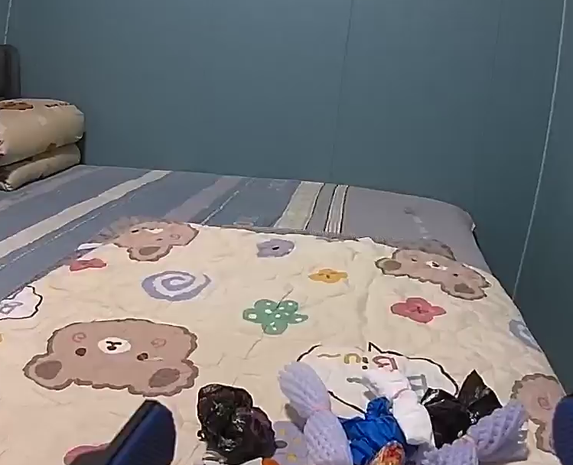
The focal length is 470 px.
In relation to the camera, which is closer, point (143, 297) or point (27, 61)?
point (143, 297)

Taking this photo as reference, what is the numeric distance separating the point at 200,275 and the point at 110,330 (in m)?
0.223

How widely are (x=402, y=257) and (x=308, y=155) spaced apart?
1113 millimetres

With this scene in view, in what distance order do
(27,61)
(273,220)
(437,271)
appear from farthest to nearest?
1. (27,61)
2. (273,220)
3. (437,271)

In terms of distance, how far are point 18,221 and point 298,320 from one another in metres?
0.998

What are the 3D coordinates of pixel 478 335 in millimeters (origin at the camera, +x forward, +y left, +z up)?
(643, -282, -152)

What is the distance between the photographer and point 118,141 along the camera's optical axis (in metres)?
2.124

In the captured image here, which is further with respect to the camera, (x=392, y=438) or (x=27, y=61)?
(x=27, y=61)

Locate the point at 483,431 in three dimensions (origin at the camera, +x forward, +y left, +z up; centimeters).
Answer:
(37.3, -17.6, -18.2)

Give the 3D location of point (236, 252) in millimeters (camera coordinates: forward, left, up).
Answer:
(926, 99, -38)

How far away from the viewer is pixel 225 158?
6.678ft

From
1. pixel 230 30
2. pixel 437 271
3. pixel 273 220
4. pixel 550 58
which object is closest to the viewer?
pixel 437 271

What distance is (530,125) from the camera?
1.701 m

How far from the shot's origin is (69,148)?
2.006 meters

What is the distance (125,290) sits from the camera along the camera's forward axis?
74.9cm

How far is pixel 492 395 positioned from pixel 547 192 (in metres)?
1.452

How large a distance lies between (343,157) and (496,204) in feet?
2.204

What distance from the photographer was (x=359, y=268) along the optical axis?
2.819ft

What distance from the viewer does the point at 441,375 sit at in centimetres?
54.8

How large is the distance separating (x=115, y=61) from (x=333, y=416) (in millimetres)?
2075

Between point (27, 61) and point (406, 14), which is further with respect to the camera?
point (27, 61)

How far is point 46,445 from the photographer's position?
15.39 inches

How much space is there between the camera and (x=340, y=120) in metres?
1.886
